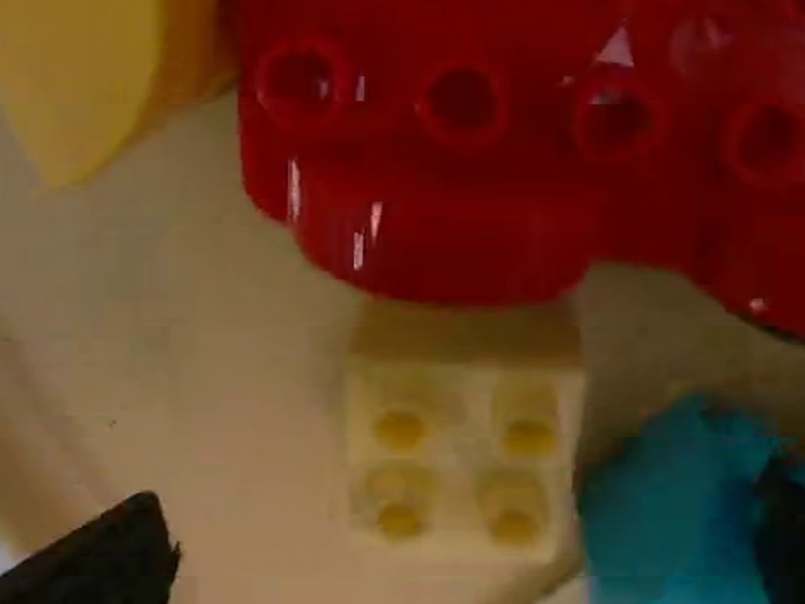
[INFO] fingertips to the cream block at (x=462, y=453) (cm): 1
